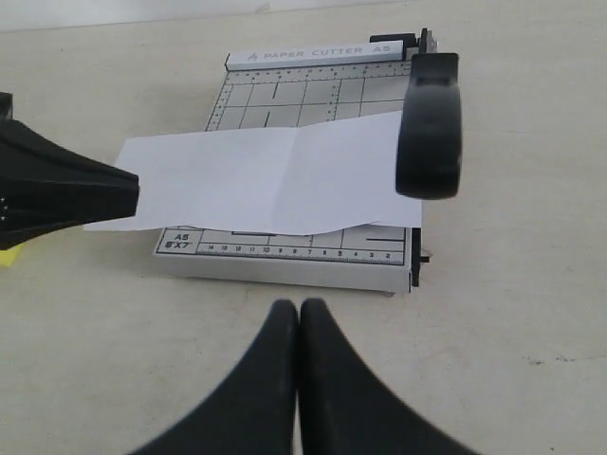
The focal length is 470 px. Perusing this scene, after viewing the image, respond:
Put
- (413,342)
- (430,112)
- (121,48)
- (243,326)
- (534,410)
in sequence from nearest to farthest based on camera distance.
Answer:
(430,112), (534,410), (413,342), (243,326), (121,48)

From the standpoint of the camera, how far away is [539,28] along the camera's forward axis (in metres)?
0.449

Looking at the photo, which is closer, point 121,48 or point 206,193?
point 206,193

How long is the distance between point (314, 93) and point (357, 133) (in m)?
0.066

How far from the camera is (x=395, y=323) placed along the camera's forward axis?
30.3cm

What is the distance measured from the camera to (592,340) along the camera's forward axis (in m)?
0.274

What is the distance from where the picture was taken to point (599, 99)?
0.382m

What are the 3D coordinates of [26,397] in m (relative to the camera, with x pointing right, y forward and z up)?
(-0.187, 0.325, -0.135)

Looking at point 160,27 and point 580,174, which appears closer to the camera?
point 580,174

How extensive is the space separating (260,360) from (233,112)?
34.2 centimetres

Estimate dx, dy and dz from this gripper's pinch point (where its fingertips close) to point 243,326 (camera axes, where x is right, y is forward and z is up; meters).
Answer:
(-0.038, 0.203, -0.052)

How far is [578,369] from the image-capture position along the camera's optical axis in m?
0.266

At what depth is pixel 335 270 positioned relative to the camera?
302 millimetres

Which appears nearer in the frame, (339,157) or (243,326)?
(243,326)

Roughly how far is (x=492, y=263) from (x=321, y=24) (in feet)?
1.115

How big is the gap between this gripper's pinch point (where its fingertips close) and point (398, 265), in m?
0.177

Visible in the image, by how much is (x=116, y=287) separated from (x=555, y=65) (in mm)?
414

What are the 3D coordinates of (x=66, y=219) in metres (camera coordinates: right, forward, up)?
(-0.124, 0.254, -0.010)

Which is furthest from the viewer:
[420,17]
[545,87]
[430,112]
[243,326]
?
[420,17]

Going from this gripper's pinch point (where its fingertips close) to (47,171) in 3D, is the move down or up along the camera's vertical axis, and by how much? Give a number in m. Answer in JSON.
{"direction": "up", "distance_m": 0.049}

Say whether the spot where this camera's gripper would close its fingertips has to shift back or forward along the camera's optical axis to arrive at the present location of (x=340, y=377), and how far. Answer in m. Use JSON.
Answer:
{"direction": "back", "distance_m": 0.040}

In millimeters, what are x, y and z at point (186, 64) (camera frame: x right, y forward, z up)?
(-128, 535, 155)

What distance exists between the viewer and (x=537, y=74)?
41.3 cm

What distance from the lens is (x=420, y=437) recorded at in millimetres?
64

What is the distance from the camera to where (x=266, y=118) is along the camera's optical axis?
1.297 ft

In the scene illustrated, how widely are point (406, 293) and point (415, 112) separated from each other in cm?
20.1

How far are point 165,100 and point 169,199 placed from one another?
0.606ft
